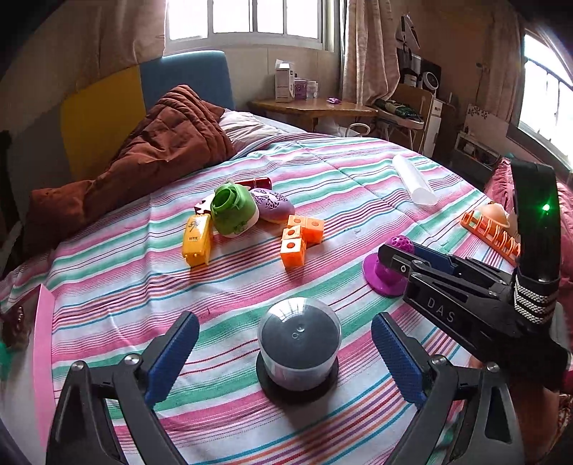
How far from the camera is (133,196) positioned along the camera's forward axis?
306 mm

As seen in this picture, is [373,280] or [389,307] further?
[373,280]

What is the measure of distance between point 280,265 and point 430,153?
7.618ft

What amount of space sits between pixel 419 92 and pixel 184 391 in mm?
2292

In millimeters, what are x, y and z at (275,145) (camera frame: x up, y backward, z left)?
(237, -460, 20)

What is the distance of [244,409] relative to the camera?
0.387ft

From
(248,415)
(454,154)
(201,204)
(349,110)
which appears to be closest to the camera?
(248,415)

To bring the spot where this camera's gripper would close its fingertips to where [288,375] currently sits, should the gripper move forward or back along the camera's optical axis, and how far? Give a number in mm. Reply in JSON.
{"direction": "back", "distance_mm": 35}

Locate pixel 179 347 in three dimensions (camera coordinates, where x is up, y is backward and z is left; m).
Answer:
(-0.044, -0.085, 0.047)

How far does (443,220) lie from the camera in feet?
0.90

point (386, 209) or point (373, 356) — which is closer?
point (373, 356)

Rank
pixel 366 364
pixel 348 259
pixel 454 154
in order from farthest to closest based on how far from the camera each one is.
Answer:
1. pixel 454 154
2. pixel 348 259
3. pixel 366 364

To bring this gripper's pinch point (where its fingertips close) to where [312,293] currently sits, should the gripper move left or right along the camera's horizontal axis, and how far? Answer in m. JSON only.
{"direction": "right", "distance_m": 0.025}

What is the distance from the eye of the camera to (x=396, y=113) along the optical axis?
119.7cm

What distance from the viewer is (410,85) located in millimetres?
1373

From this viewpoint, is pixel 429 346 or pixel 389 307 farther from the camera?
pixel 389 307

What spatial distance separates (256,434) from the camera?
105 millimetres

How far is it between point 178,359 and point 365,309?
152 millimetres

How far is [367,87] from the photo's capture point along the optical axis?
1.16 meters

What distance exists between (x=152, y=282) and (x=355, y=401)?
210mm

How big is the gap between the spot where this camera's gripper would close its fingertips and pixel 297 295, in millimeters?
62

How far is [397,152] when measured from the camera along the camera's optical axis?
0.48 meters

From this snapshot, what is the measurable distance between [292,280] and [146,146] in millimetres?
378

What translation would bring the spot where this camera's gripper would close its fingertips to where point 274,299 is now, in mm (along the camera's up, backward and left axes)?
(-8, -58, 9)

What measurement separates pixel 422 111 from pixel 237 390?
7.320 ft

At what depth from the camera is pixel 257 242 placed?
0.24m

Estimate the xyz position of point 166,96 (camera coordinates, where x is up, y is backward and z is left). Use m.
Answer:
(0.426, -0.434, 0.327)
